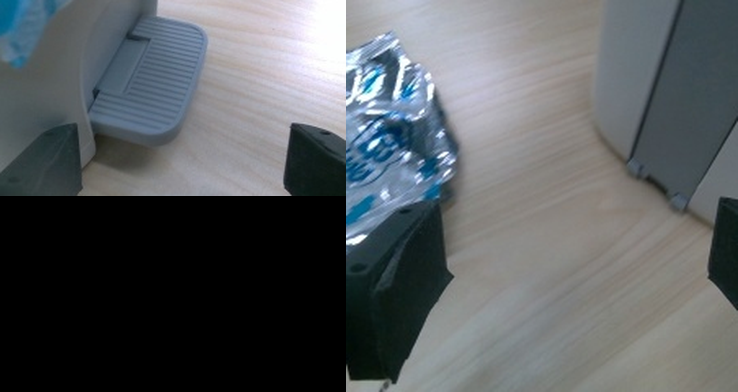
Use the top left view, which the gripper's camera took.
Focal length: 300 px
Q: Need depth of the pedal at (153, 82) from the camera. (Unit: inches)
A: approx. 5.2 inches
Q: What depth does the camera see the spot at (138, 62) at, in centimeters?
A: approx. 13.9 centimeters
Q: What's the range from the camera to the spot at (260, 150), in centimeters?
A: approx. 14.9 centimeters
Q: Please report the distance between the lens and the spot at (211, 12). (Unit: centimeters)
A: approx. 20.8 centimeters
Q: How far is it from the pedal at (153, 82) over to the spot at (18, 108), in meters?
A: approx. 0.057 meters
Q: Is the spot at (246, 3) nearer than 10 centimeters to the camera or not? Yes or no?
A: no
